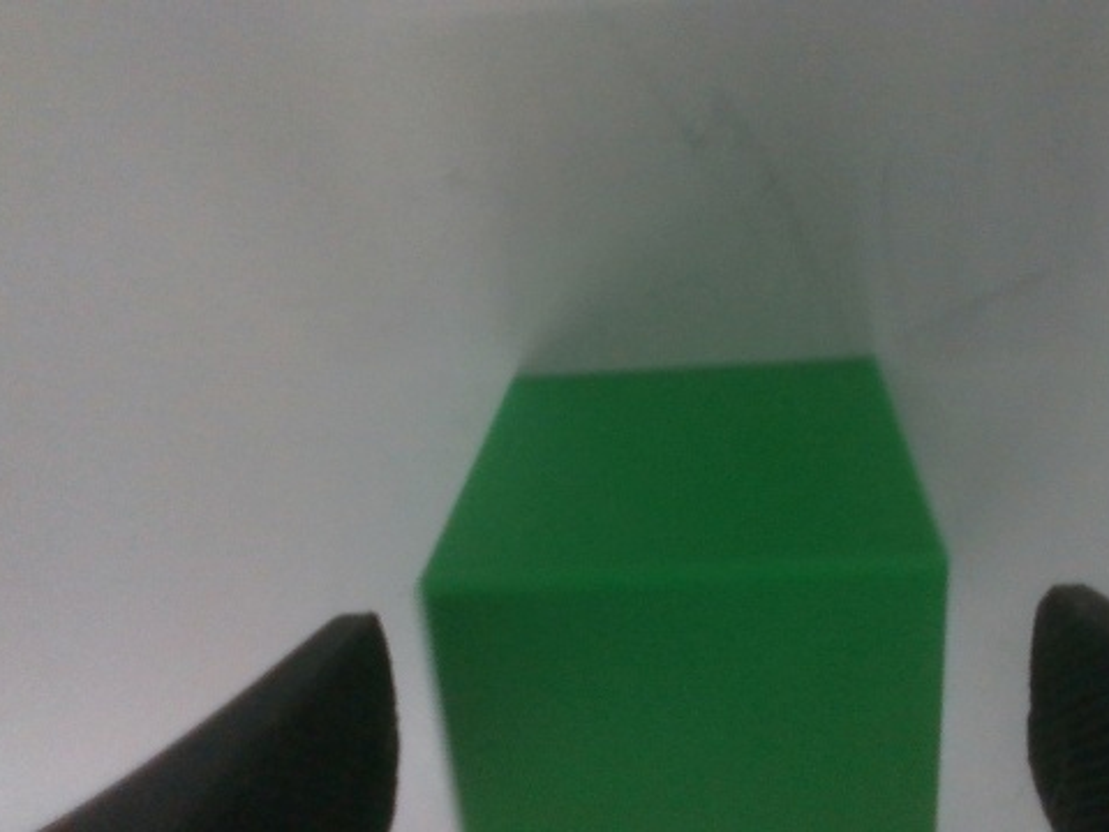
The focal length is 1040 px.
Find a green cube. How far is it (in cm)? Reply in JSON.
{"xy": [682, 588], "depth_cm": 9.8}
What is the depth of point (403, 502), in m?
0.143
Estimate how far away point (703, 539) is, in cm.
10.3
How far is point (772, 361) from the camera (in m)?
0.136
